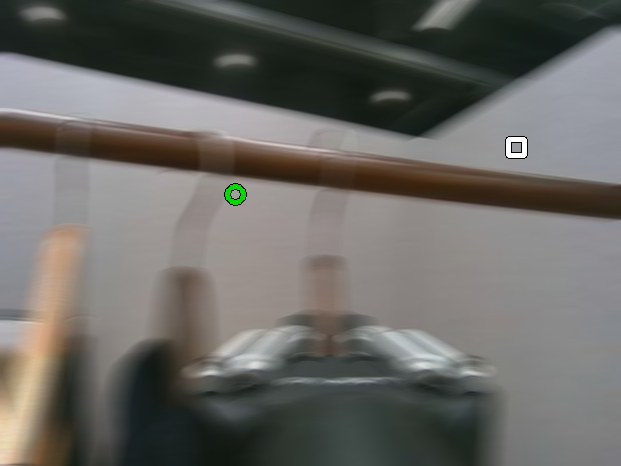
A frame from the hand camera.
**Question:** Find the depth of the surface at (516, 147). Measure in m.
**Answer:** About 1.21 m.

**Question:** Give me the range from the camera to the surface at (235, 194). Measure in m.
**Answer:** About 1.52 m.

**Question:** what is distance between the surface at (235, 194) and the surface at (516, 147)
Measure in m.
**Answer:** About 1.01 m.

